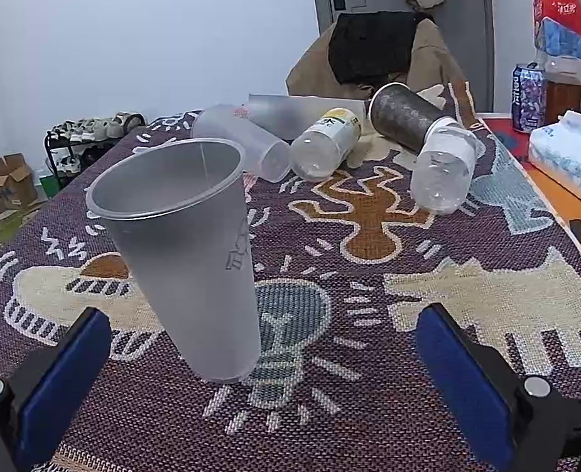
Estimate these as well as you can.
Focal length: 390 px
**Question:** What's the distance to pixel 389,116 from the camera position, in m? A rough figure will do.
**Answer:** Roughly 0.52 metres from the viewpoint.

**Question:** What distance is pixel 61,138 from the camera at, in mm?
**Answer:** Pixel 61,138 sits about 1910 millimetres away.

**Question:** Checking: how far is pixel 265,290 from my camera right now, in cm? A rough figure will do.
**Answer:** I'd say 33 centimetres.

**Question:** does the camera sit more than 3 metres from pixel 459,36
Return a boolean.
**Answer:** False

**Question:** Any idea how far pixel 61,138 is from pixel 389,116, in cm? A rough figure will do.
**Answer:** Around 206 centimetres.

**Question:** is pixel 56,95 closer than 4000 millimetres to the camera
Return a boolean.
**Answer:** True

